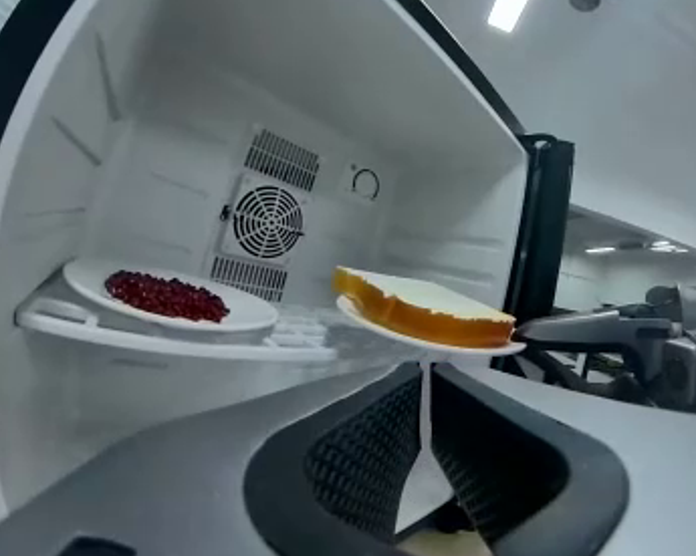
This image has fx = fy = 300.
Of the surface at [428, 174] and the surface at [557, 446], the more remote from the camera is the surface at [428, 174].
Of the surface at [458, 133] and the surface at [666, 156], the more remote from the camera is the surface at [666, 156].
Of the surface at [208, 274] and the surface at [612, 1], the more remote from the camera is the surface at [612, 1].
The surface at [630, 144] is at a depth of 225.0 cm.
